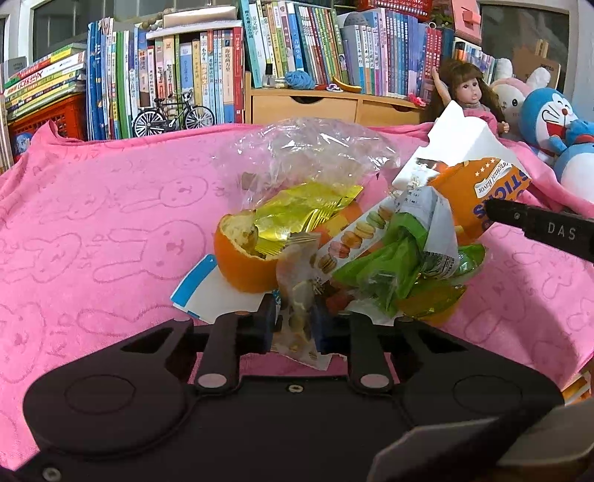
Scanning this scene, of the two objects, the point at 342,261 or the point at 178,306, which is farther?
the point at 178,306

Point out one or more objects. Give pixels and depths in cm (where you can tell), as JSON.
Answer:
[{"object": "pink rabbit-print towel", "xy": [93, 230], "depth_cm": 23.3}, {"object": "green wrapper", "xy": [386, 267], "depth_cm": 12.4}, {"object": "macaron wrapper", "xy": [356, 237], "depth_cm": 14.5}, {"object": "box", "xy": [479, 193], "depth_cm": 17.1}, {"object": "orange peel", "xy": [241, 260], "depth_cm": 16.4}, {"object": "small clear wrapper", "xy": [299, 297]}]

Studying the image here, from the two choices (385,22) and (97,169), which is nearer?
(97,169)

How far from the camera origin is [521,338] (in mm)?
155

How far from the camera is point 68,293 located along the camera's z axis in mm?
165

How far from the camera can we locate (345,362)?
150 mm

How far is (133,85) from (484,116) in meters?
0.728

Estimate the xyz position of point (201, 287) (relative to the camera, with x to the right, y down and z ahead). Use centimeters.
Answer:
(-6.7, 3.7, 18.5)

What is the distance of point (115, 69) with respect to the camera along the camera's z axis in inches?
15.71

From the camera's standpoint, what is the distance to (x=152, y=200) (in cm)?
28.4

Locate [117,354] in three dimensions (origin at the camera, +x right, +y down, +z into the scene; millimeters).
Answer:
(-50, 34, 61)

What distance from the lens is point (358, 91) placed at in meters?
0.553

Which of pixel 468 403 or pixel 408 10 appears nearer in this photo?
pixel 468 403

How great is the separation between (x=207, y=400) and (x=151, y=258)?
0.616 ft

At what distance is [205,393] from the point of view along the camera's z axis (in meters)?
0.054

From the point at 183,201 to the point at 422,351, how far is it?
27.7 centimetres

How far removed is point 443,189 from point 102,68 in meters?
0.608

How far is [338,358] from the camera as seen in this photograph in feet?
0.502
